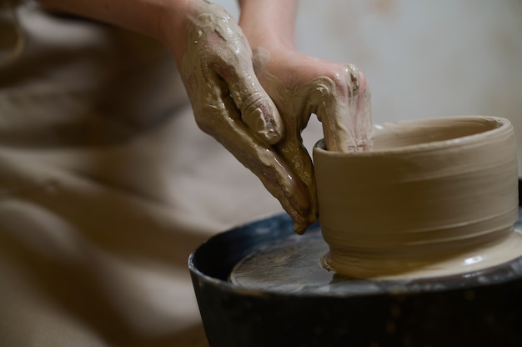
[request] the depth at the clay bowl? A rough figure will do. Write numbers in words.
[reply] six hundred sixty-three millimetres
[request] The spot at pixel x=35, y=225 is it farther from camera than the spot at pixel x=253, y=101? True or false?
[reply] true
[request] Determine whether the spot at pixel x=375, y=279 is positioned at a distance of less than 500 millimetres from the camera. True or false?
[reply] false
[request] Is it more than 900 millimetres from the camera to the spot at pixel x=319, y=163? True or false?
[reply] false
[request] So how far is the spot at pixel x=253, y=101 from the clay bowl at x=422, y=199? A rough figure will do. Write numbers in words.
[reply] one hundred fifty-eight millimetres
[request] The spot at pixel x=319, y=163 to the spot at pixel x=35, y=225, how far? A rough figure will do. Write numbers in words.
[reply] three hundred thirty-seven millimetres
